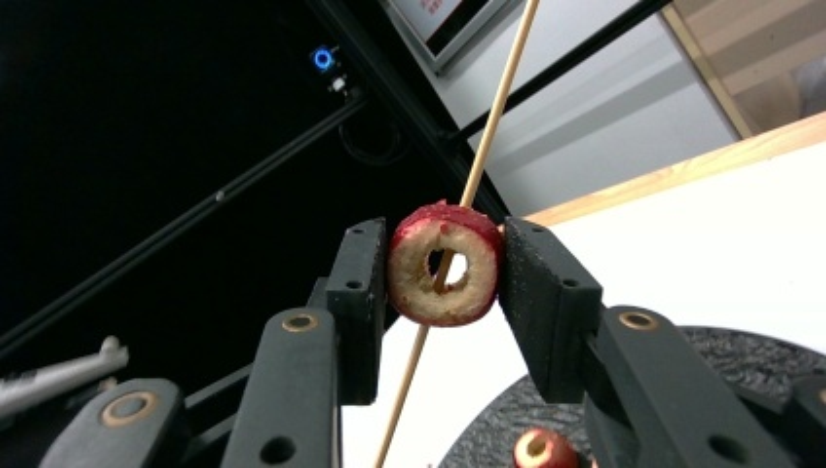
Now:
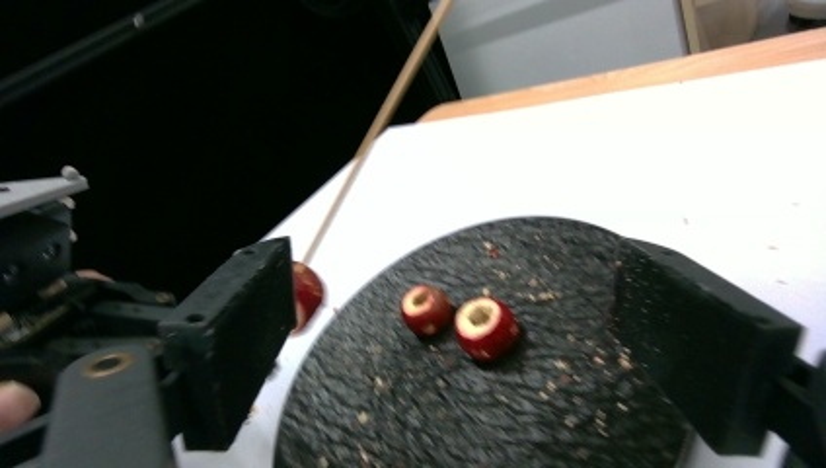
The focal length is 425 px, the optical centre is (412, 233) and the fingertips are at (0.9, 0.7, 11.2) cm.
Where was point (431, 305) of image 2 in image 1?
[550, 453]
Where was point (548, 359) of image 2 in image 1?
out of view
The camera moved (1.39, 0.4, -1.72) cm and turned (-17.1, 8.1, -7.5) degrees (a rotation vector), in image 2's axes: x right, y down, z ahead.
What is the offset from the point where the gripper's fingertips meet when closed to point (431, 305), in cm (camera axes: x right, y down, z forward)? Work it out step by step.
Same point in image 1: (550, 453)
Lens distortion: small
Without the rotation = (550, 453) rotated by (17.1, -8.1, 7.5) degrees = (458, 316)
Disparity in x = 458 - 431 = 27 px
Pixels from centre = 458 - 412 = 46 px
Depth = (focal length · move right - pixels from centre · move ahead) / disparity = (425 · 1.39 - 46 · (-1.72)) / 27 = (590.75 - (-79.12)) / 27 = 669.87 / 27 = 24.8 cm
Right of the camera = (x - centre x) · depth / focal length = (431 - 412) · 24.8 / 425 = 1.1 cm
Down from the camera = (y - centre y) · depth / focal length = (305 - 233) · 24.8 / 425 = 4.2 cm
Offset = (right, down, depth) - fingertips = (1.1, 4.2, 24.8) - (0.9, 0.7, 11.2) = (0.2, 3.5, 13.6) cm
Between the fingers? no
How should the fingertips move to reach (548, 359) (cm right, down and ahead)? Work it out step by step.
Same point in image 1: out of view, so can't triangulate
Depth ≈ 19.3 cm
Right of the camera = (x - centre x) · depth / focal length = (548 - 412) · 19.3 / 425 = 6.2 cm
Down from the camera = (y - centre y) · depth / focal length = (359 - 233) · 19.3 / 425 = 5.7 cm
Offset = (right, down, depth) - fingertips = (6.2, 5.7, 19.3) - (0.9, 0.7, 11.2) = (5.3, 5.0, 8.1) cm
Between the fingers? no
